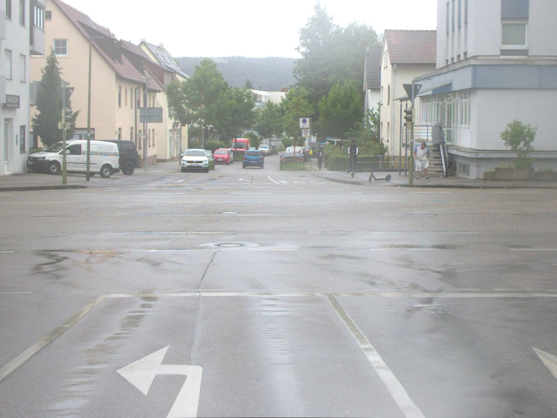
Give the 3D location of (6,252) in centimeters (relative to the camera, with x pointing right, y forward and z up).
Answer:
(-557, 2434, -87)

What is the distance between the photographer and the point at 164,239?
26.4 meters

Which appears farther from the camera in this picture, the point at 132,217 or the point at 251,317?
the point at 132,217

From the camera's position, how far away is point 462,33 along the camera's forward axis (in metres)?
57.2

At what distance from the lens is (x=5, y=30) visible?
49189 mm

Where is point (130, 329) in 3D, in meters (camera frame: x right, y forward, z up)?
(-1.51, 12.10, -1.21)

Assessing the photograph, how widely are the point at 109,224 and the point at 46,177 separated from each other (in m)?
20.2

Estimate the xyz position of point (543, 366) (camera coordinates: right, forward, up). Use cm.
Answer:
(221, 996, -130)

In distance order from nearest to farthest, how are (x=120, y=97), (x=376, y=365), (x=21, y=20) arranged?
(x=376, y=365)
(x=21, y=20)
(x=120, y=97)

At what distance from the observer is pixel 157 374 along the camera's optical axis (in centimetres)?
918

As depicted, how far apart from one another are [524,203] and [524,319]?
22.6 metres

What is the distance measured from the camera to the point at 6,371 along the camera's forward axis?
9569 millimetres

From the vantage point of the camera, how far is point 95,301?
49.6 ft

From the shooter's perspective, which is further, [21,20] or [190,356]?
[21,20]

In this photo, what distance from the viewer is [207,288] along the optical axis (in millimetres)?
16675

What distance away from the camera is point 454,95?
2495 inches

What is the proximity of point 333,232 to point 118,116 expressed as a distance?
5232cm

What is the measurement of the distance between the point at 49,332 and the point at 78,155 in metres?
48.0

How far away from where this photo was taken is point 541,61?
162 ft

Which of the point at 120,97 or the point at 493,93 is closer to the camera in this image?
the point at 493,93

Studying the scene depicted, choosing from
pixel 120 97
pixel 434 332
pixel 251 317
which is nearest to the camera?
pixel 434 332

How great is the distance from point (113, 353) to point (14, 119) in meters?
44.1

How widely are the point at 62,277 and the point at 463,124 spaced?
137 ft
